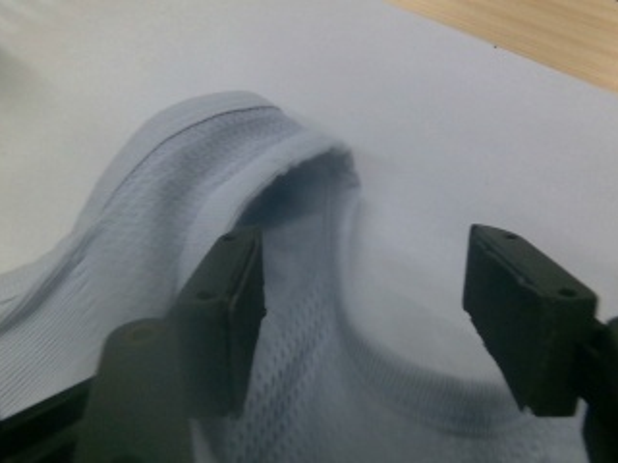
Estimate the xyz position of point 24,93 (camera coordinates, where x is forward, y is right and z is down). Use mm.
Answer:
(203, -134, -65)

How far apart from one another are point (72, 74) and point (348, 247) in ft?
0.533

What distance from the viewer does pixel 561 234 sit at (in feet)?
0.481

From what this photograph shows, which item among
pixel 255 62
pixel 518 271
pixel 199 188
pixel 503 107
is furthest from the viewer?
pixel 255 62

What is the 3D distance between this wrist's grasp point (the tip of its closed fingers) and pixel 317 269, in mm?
37

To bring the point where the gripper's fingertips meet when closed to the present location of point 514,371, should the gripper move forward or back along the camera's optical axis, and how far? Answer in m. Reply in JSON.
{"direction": "back", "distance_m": 0.034}

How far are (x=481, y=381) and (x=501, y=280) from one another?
5.1 cm

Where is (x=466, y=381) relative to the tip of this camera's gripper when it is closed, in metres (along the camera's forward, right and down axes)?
(0.005, 0.031, 0.036)

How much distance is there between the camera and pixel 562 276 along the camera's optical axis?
0.238 feet

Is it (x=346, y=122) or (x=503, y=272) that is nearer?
(x=503, y=272)

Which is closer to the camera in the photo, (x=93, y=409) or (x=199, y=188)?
(x=93, y=409)

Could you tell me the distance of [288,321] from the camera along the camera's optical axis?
0.117m

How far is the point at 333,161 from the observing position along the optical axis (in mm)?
152

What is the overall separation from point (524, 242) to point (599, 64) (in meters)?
0.187

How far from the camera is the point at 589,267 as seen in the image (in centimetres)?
14.0

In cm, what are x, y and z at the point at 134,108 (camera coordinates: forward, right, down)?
(19.3, -7.9, -5.5)

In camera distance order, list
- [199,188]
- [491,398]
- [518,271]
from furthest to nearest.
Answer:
1. [199,188]
2. [491,398]
3. [518,271]

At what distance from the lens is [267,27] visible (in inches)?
8.34

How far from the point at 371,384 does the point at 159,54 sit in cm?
18.4

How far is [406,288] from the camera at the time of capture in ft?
0.467

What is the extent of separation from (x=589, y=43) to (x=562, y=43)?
0.046ft

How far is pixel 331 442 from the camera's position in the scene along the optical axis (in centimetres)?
9.8

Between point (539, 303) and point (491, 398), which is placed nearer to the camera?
point (539, 303)

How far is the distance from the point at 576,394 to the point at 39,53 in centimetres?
26.2

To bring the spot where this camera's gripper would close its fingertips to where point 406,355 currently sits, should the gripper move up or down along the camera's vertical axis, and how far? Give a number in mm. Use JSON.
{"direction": "down", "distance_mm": 33}

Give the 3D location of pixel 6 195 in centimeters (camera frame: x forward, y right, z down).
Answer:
(17.5, -12.3, -1.5)

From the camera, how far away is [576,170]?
0.158m
